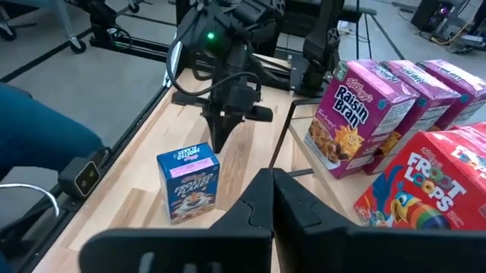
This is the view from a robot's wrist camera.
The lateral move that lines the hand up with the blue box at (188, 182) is 8.4 centimetres to the left.
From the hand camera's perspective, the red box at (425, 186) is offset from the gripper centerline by 4.7 centimetres down.
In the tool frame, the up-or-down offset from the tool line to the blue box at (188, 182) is 11.2 centimetres down.
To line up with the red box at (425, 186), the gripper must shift right.
